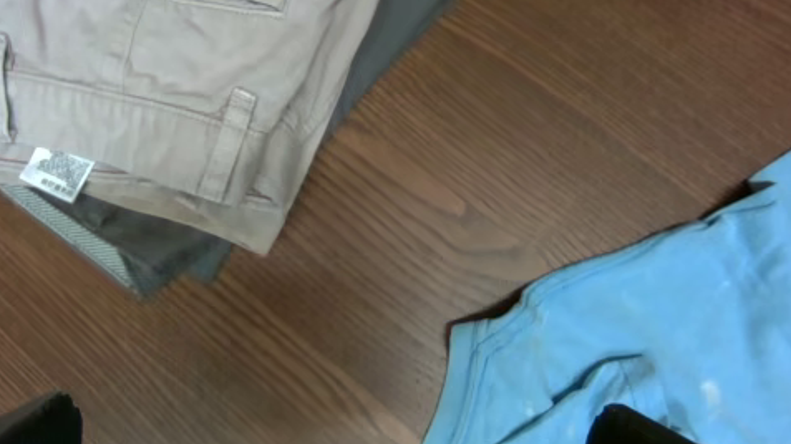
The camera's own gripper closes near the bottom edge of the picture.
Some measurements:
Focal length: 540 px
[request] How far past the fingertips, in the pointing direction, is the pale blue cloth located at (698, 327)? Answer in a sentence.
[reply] Along where the gripper points, the separation between its tips and the pale blue cloth located at (698, 327) is 18.3 cm.
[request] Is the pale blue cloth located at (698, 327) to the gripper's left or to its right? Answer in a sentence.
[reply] With the gripper as reference, the pale blue cloth located at (698, 327) sits to the right.
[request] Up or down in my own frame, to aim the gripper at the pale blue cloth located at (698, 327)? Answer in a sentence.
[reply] In the end effector's frame, the vertical direction toward the pale blue cloth located at (698, 327) is down.
